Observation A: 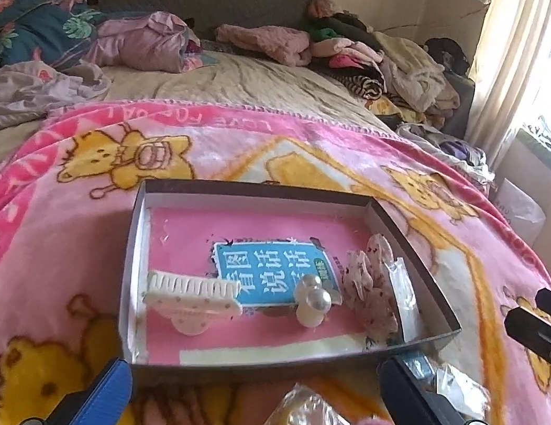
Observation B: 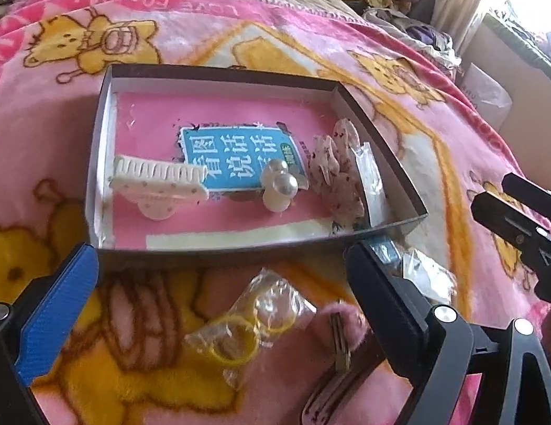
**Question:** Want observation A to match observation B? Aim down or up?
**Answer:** down

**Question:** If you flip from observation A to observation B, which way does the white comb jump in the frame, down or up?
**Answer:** up

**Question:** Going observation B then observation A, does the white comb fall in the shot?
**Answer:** yes

